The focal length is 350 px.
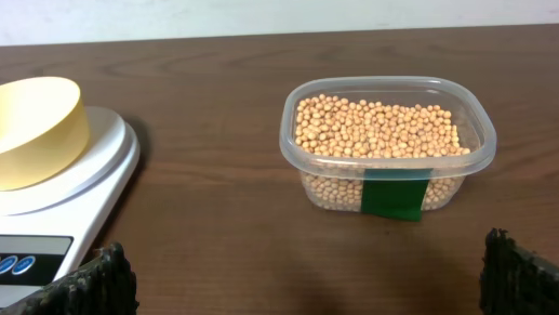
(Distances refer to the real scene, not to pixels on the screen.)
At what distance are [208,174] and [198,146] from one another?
0.160 feet

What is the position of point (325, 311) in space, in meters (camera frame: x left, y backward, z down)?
(-0.032, -0.236, 0.104)

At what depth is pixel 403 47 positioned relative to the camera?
0.511 metres

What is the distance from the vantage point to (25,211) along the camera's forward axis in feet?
0.969

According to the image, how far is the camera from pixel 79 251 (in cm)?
27.3

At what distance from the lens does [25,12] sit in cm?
59.9

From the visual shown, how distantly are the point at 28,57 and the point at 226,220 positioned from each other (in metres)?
0.536

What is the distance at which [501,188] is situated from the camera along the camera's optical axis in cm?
29.5

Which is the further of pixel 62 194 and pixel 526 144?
pixel 526 144

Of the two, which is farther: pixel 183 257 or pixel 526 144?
pixel 526 144

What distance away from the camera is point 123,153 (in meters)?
0.339

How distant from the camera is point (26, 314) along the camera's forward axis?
0.225ft

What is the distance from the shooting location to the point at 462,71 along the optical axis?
0.442 metres

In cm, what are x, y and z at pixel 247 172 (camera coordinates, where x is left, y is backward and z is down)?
(3.1, -34.5, 1.5)

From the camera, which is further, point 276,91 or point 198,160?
point 276,91

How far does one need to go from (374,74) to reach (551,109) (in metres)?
0.205

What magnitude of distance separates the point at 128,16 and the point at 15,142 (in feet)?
1.065

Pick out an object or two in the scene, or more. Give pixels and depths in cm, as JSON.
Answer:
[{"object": "tub", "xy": [329, 186], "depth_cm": 27.0}, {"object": "beans", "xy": [377, 128], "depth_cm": 29.3}]
